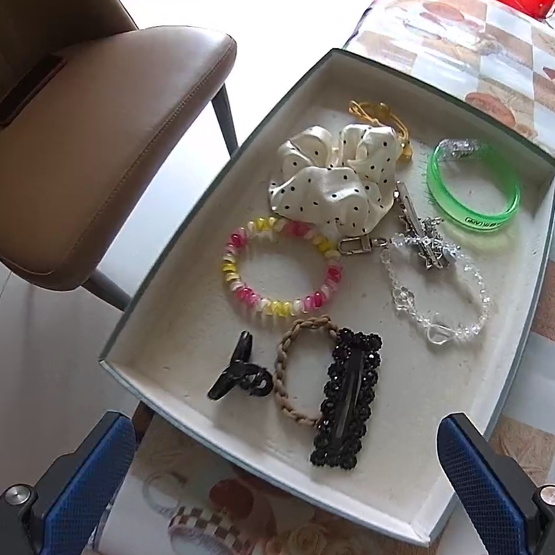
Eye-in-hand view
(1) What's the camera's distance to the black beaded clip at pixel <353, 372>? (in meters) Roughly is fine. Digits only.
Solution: 0.21
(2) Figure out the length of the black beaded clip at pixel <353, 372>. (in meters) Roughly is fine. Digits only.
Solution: 0.08
